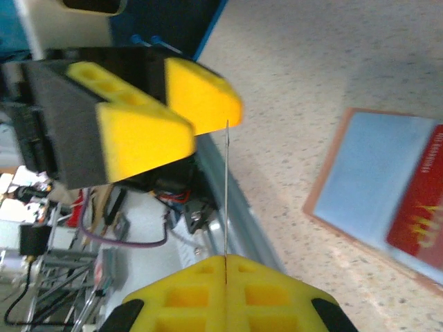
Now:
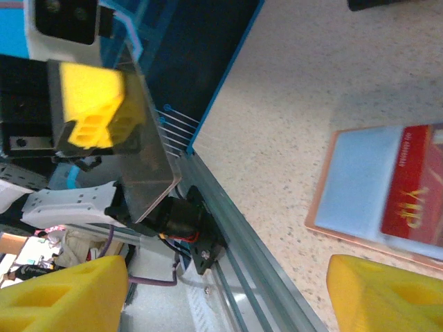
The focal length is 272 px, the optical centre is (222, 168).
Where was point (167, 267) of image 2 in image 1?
[158, 215]
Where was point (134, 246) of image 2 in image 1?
[125, 190]
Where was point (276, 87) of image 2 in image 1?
[284, 32]
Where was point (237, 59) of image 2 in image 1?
out of view
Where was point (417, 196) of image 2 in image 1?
[435, 212]
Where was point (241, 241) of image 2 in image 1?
[234, 208]
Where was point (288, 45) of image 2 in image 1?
out of view
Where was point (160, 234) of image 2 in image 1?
[150, 192]
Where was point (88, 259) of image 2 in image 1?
[80, 198]
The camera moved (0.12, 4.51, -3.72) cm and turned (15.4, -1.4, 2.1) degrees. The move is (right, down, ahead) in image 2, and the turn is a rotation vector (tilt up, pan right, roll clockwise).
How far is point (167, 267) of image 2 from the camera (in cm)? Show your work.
Same point in image 1: (158, 215)
Lens distortion: small
Corrected for the turn = (158, 215) rotated by (-15.4, 1.4, -2.1) degrees = (163, 298)
Shift in y = 298 - 267 = 31 px
Pixels from centre = 298 - 168 = 130 px
Depth = (focal length · move down - pixels from centre · move ahead) / shift = (272 · 4.51 - 130 · (-3.72)) / 31 = (1226.72 - (-483.6)) / 31 = 1710.32 / 31 = 55.2 cm
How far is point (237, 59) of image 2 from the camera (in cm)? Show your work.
Same point in image 1: out of view, so can't triangulate
Depth ≈ 63.5 cm
